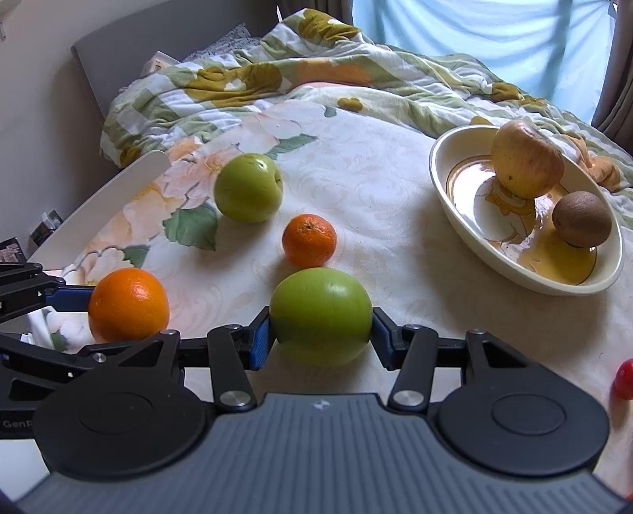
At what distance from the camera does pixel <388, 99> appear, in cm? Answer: ~65.3 centimeters.
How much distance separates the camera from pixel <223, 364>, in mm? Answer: ~72 millimeters.
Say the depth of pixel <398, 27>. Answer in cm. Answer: ~116.6 centimeters.
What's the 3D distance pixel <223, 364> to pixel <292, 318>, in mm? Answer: ~44 millimeters.
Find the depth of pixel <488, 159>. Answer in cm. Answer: ~25.2 centimeters.
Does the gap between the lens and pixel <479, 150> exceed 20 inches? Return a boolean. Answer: False
